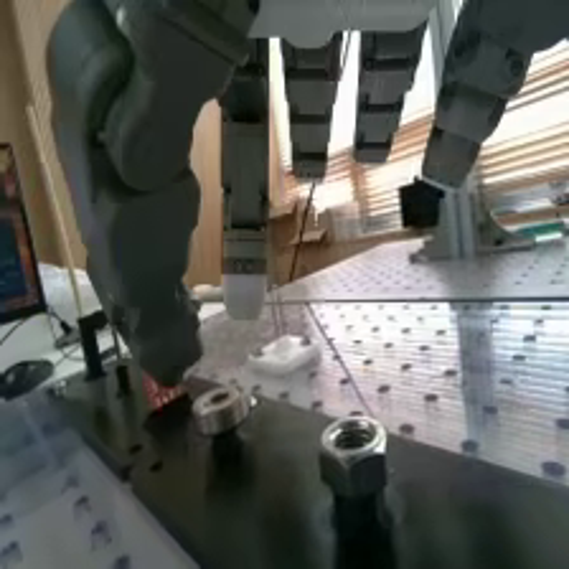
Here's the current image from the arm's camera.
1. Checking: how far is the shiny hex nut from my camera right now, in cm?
~9.2cm
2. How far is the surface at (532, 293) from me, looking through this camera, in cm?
~26.0cm
